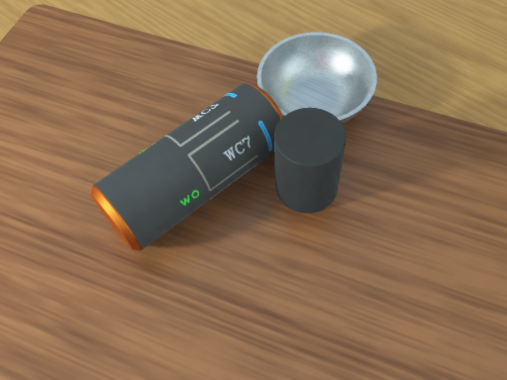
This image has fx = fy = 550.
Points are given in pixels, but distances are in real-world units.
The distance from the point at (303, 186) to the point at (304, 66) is 5.2 inches.
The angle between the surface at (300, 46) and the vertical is 22 degrees.
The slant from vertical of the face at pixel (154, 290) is 90 degrees.
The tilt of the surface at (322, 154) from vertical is 90 degrees.
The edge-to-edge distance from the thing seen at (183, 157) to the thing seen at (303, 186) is 0.2 inches.
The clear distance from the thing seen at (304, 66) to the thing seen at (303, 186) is 0.5 inches.
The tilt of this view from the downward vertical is 30 degrees.
